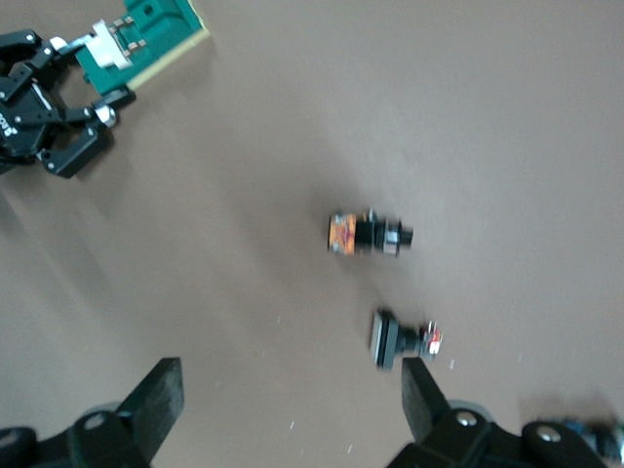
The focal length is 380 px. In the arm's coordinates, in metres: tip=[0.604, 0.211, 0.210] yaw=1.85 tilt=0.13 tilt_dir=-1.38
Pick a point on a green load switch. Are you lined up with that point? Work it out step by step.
Green load switch: pixel (129, 49)
Spot straight below the gripper: (330, 270)
Offset right in the image ≈ -0.180 m
Offset up in the image ≈ 0.213 m
Image right, in the arm's axes = (cos(yaw), sin(yaw)) = (cos(1.85), sin(1.85)) = (-0.276, 0.961)
Image up, in the arm's axes = (-sin(yaw), cos(yaw)) = (-0.961, -0.276)
Move = offset right × image right + offset up × image up = -0.180 × (-0.276, 0.961) + 0.213 × (-0.961, -0.276) = (-0.155, -0.232) m
New position = tip + move = (0.604, 0.211) + (-0.155, -0.232) = (0.449, -0.021) m
Length of the move = √((-0.155)² + (-0.232)²) = 0.279 m
Lined up (within 0.02 m)? 0.279 ≥ 0.02, so no
